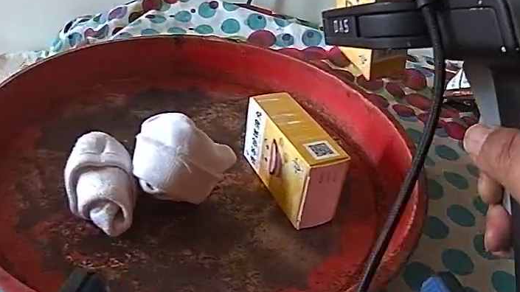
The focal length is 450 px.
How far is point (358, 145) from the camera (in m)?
0.38
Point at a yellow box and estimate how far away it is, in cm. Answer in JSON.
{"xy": [296, 158], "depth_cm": 27.3}
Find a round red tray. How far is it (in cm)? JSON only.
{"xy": [223, 274], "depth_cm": 25.3}
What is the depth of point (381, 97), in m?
0.47
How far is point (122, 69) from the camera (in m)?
0.42
